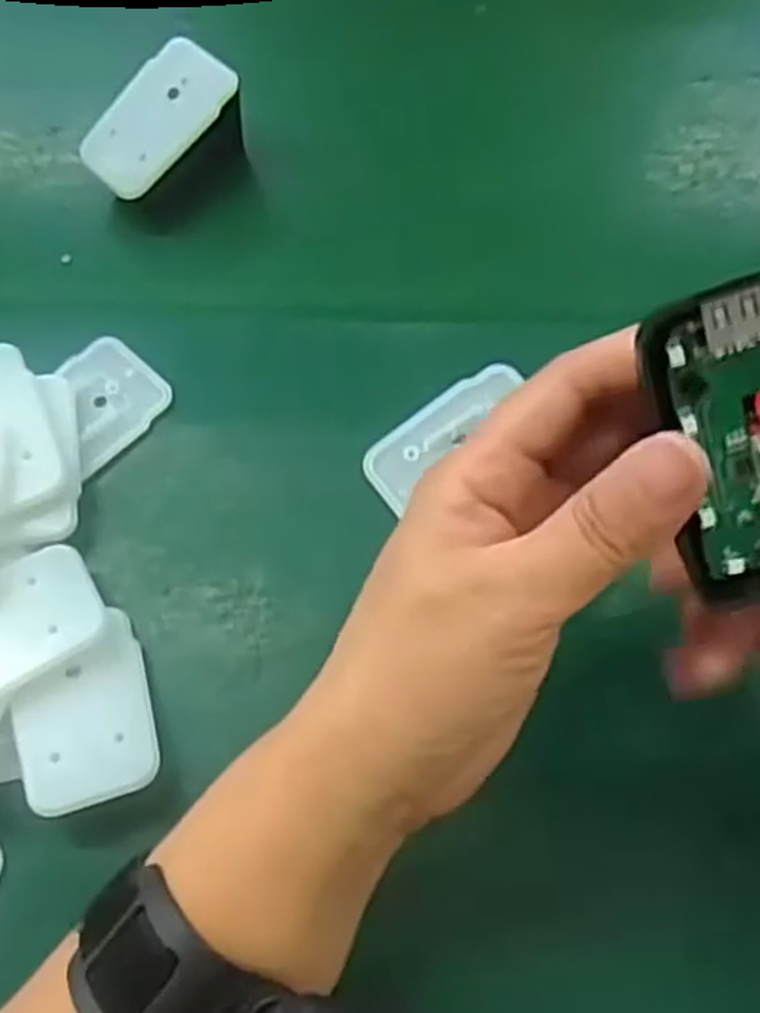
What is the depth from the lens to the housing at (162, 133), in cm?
40.3
